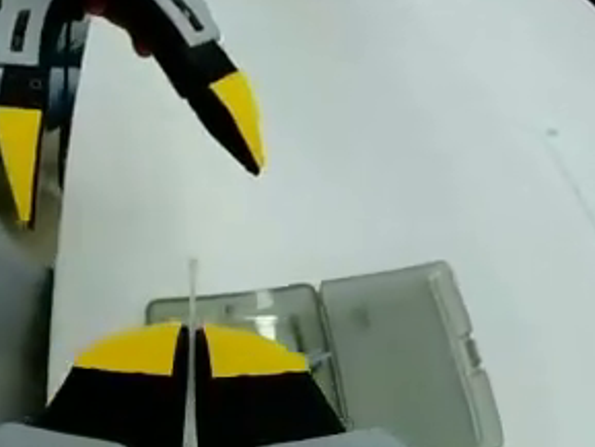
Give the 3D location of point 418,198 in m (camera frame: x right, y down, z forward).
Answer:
(0.120, -0.020, 0.418)

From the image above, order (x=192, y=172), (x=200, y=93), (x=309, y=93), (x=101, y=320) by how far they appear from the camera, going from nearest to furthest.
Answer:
(x=200, y=93) < (x=101, y=320) < (x=192, y=172) < (x=309, y=93)

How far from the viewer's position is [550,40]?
0.671 meters

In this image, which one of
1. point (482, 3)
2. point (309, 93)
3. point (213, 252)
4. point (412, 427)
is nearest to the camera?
point (412, 427)

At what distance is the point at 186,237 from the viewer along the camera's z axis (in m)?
0.357

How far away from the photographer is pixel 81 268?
0.322 m

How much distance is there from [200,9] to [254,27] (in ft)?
1.224

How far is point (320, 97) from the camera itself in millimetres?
479

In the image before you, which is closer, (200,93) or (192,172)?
(200,93)

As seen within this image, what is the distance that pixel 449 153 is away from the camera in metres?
0.460

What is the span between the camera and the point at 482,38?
0.622 m

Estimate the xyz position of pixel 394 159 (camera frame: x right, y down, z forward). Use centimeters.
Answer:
(10.1, -6.2, 44.2)

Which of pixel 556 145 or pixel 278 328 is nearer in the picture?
pixel 278 328

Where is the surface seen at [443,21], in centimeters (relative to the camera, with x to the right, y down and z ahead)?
(25.4, -30.8, 63.2)

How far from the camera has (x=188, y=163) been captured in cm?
40.0

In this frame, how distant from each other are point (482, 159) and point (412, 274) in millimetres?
204

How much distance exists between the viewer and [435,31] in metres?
0.605

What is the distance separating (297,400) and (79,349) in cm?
26.5

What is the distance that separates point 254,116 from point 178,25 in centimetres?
6.0

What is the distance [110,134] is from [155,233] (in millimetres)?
131

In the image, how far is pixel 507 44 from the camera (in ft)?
2.056

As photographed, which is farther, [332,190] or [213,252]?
[332,190]

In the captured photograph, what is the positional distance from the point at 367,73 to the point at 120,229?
350 millimetres
